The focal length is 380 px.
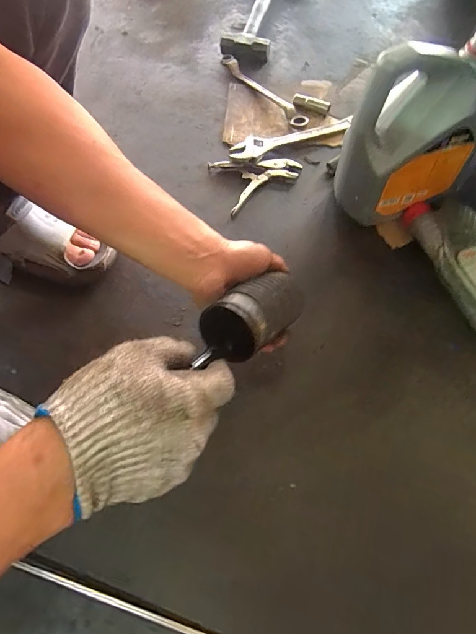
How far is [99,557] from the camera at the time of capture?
0.503m

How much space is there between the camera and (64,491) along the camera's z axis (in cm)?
23.7

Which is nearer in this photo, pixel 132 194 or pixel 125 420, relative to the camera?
pixel 125 420

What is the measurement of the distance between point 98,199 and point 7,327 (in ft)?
1.274

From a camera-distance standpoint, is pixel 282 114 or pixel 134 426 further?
pixel 282 114

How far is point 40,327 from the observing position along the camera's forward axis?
0.613 meters

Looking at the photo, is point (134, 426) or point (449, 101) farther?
point (449, 101)

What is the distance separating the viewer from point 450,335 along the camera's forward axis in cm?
55.6

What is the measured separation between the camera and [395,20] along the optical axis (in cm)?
87.9

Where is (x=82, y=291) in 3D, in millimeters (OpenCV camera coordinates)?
(-248, -48, 621)

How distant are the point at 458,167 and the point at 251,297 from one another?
424 millimetres

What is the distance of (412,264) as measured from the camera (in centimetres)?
60.2

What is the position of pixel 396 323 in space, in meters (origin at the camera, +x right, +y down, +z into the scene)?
(0.235, 0.004, 0.564)

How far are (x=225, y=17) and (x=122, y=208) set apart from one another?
3.055ft

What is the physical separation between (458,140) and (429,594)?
0.567 metres

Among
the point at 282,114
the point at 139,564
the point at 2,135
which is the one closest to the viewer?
the point at 2,135

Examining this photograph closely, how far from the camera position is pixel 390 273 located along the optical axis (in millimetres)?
599

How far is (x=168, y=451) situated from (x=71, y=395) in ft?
0.227

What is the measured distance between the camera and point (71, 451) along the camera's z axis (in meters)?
0.234

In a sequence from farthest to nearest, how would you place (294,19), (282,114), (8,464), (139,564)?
(294,19) > (282,114) > (139,564) > (8,464)

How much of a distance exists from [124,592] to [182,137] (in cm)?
74.0

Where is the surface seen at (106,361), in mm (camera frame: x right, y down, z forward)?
(-87, 27, 266)

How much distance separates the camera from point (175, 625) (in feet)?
1.500
